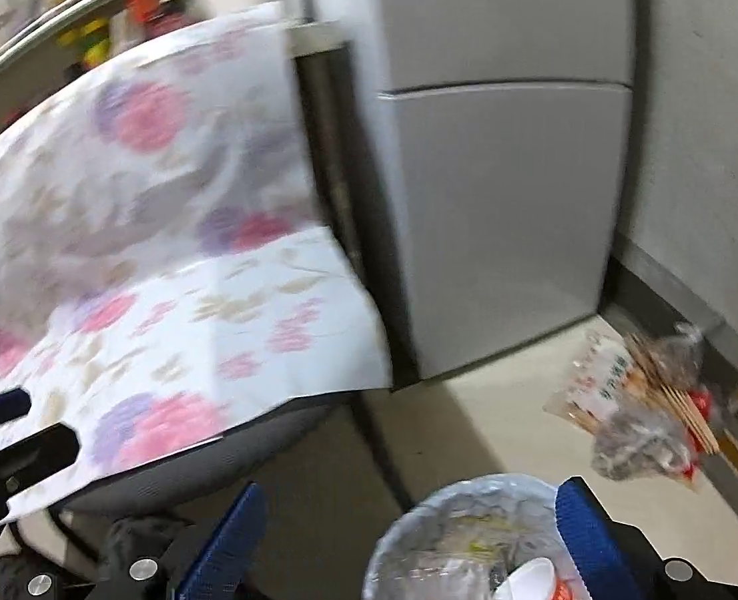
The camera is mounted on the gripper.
So how much further back is the surface at x=651, y=388 than the surface at x=470, y=107, then?
A) 23 centimeters B) 15 centimeters C) 10 centimeters D) 7 centimeters
B
Estimate the camera's range to the surface at x=352, y=202.
A) 77 centimeters B) 143 centimeters
A
which is deeper the surface at x=438, y=515 or the surface at x=726, y=385
A) the surface at x=438, y=515 B) the surface at x=726, y=385
B
What's farther from the viewpoint: the surface at x=199, y=91 or the surface at x=440, y=227?
A) the surface at x=199, y=91 B) the surface at x=440, y=227
B
Between the surface at x=438, y=515 and the surface at x=470, y=107, what's the distance?
A) 84 centimeters B) 56 centimeters C) 126 centimeters
B
What is the true 3D distance from the surface at x=352, y=202 to the surface at x=440, y=227?
A) 11 centimeters B) 19 centimeters
B
